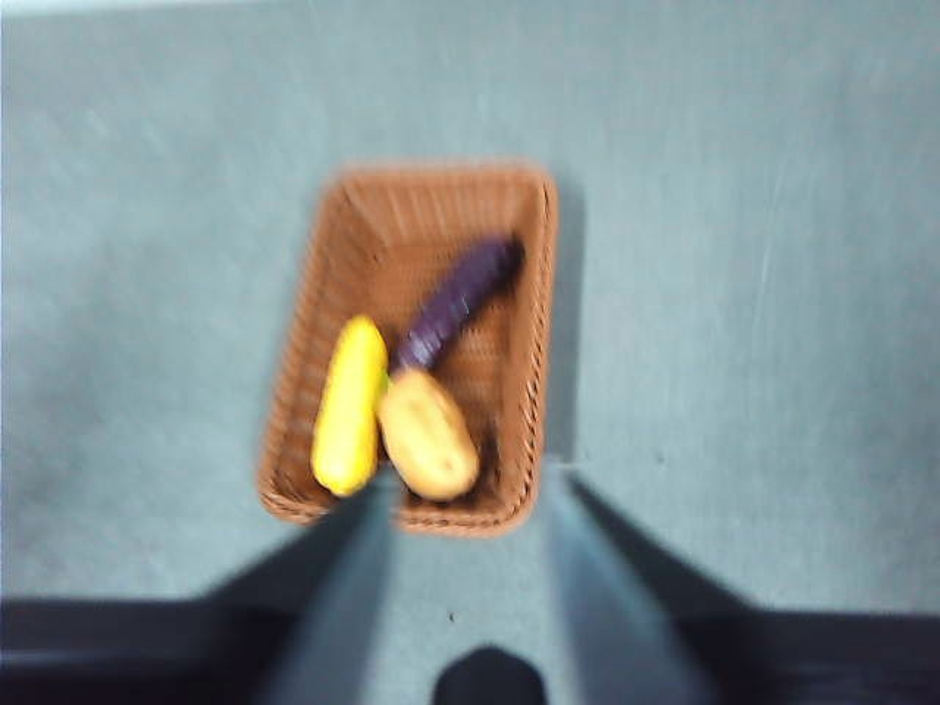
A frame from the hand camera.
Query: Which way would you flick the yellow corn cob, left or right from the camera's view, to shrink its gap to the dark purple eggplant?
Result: right
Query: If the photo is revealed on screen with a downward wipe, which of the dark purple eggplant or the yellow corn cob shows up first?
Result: the dark purple eggplant
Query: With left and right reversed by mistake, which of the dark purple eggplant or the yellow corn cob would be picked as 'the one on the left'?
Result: the dark purple eggplant
